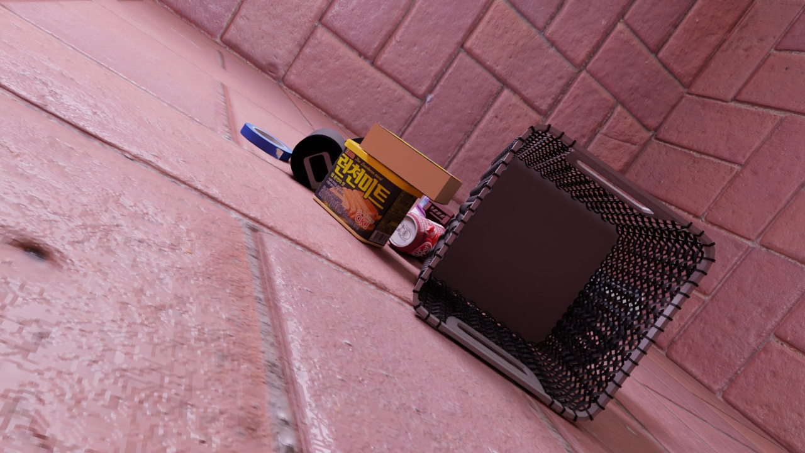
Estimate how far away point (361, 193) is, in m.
0.795
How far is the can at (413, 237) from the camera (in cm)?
92.2
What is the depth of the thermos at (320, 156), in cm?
99.2
